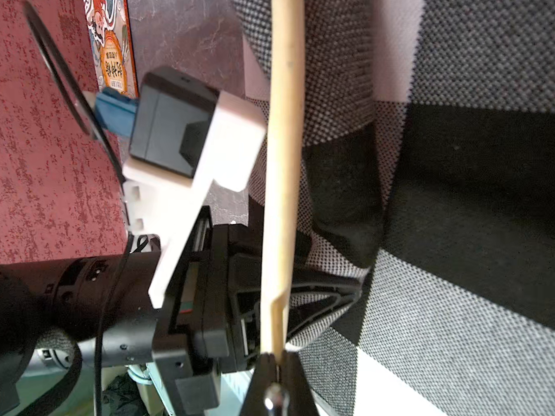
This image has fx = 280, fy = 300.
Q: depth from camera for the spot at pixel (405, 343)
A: ~16.3 cm.
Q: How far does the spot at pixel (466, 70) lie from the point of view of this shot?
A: ~11.4 cm.
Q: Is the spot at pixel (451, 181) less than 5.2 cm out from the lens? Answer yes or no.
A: No.
